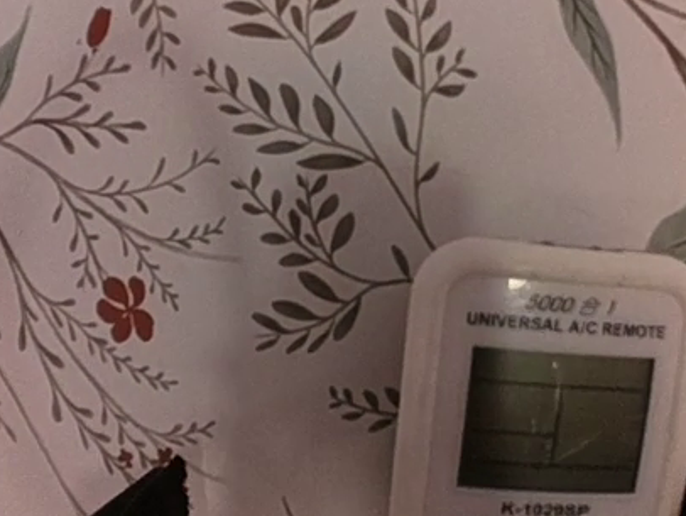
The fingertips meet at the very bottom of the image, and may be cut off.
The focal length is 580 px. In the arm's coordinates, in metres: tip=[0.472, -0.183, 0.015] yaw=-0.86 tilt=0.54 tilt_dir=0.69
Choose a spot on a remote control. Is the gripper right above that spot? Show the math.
Remote control: pixel (546, 444)
Spot straight below the gripper: (432, 507)
Offset right in the image ≈ 0.017 m
Offset up in the image ≈ 0.015 m
Image right, in the arm's axes = (cos(yaw), sin(yaw)) = (cos(-0.86), sin(-0.86)) = (0.652, -0.758)
Image up, in the arm's axes = (-sin(yaw), cos(yaw)) = (0.758, 0.652)
Move = offset right × image right + offset up × image up = 0.017 × (0.652, -0.758) + 0.015 × (0.758, 0.652) = (0.022, -0.003) m
New position = tip + move = (0.472, -0.183) + (0.022, -0.003) = (0.494, -0.186) m
Length of the move = √(0.022² + (-0.003)²) = 0.022 m
Lined up (within 0.02 m)? 0.022 ≥ 0.02, so no
